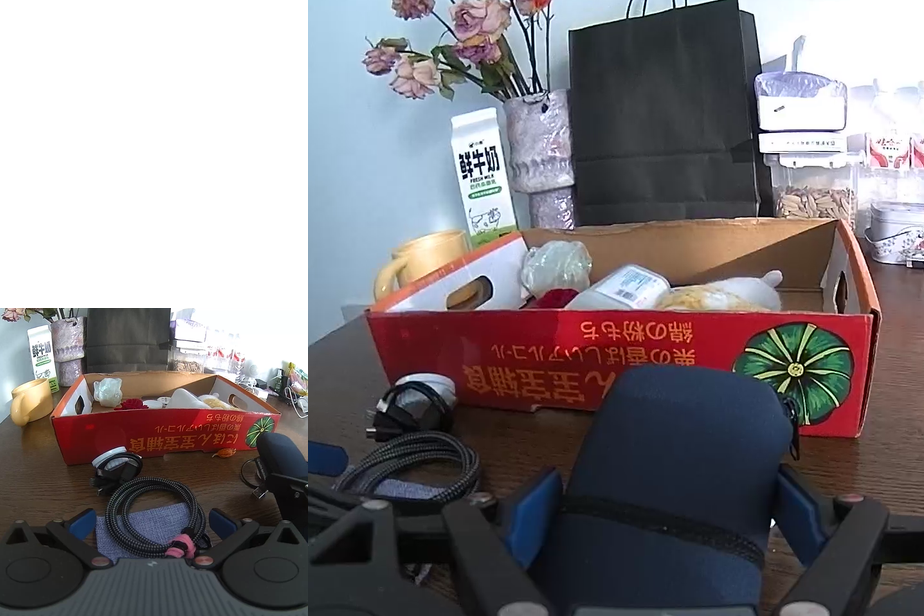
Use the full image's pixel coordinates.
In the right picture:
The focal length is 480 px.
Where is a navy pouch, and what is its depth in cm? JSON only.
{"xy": [684, 457], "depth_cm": 12.7}
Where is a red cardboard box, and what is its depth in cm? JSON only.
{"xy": [599, 361], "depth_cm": 25.3}
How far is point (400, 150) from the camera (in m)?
0.863
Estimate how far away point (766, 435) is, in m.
0.136
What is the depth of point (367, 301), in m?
1.133
